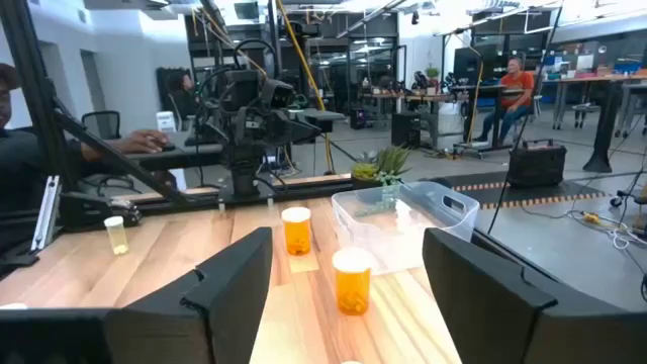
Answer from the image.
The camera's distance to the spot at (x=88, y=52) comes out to 4.45 m.
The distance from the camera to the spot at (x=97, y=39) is 4.42 m.
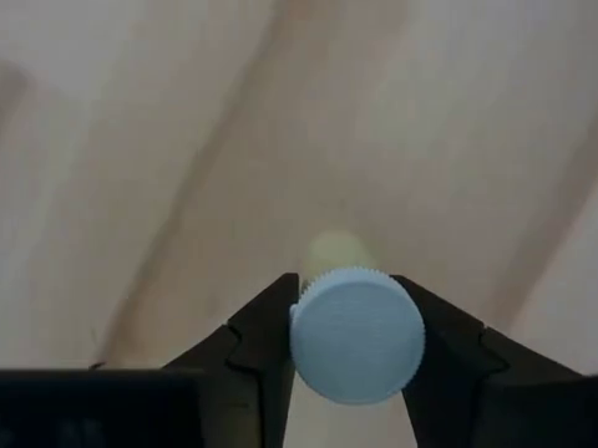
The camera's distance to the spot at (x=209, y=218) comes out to 0.16 m.
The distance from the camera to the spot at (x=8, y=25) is 0.16 m.
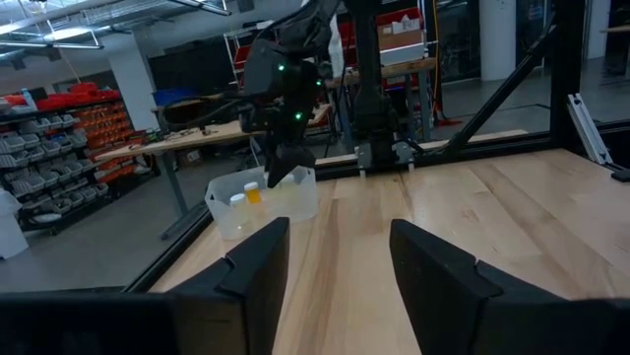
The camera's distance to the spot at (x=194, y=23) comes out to 4.65 m.
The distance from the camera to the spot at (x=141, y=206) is 3.70 m.
